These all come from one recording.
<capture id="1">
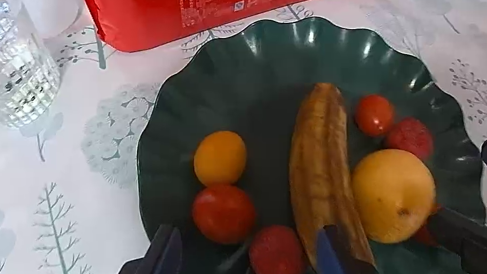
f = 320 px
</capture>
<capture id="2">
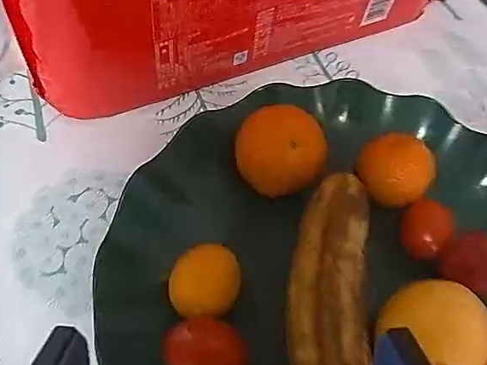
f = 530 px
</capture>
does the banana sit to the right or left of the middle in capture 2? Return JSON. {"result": "right"}
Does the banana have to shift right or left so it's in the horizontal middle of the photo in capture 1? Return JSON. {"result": "left"}
